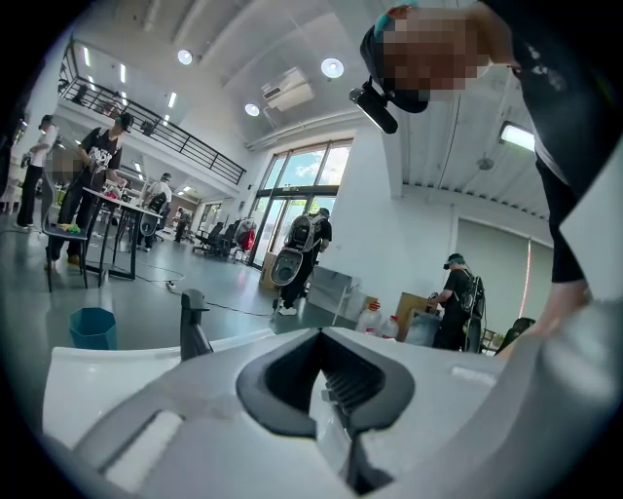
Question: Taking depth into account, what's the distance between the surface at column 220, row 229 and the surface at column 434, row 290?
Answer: 5.63m

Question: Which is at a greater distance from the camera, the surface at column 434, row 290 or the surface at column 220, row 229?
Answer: The surface at column 220, row 229

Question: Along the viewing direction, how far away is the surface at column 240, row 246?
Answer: 4.19m

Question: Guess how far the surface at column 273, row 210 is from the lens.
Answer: 4.61m

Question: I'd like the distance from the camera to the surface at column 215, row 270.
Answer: 2.67m

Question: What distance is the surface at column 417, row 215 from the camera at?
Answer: 2.23m

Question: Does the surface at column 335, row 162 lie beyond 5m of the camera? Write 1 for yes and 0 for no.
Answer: 0

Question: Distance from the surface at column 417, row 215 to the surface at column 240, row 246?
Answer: 4.51m

